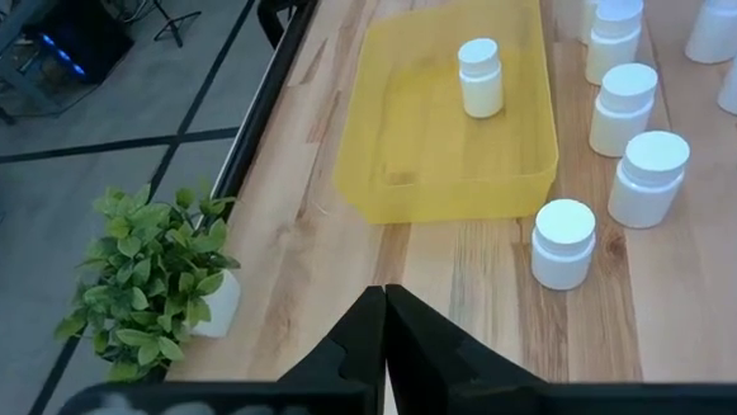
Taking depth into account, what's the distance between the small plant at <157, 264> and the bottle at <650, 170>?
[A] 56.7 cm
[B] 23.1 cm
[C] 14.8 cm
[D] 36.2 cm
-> [D]
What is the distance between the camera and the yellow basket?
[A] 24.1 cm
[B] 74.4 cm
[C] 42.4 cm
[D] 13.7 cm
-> [C]
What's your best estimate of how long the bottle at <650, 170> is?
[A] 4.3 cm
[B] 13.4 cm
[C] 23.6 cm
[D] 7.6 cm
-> [D]
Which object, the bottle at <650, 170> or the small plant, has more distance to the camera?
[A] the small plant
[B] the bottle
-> [A]
